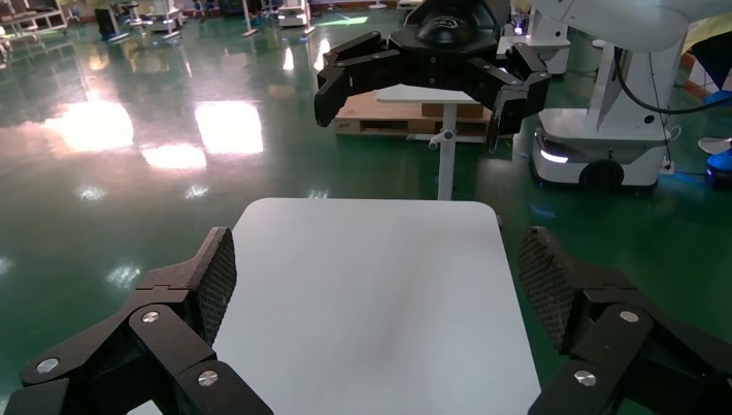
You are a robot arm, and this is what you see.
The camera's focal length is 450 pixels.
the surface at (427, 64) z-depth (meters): 0.33
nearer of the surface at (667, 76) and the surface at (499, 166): surface at (667, 76)
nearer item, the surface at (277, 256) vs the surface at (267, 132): surface at (277, 256)
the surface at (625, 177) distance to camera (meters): 1.69
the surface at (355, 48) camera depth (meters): 0.34
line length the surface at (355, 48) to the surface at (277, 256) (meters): 0.55
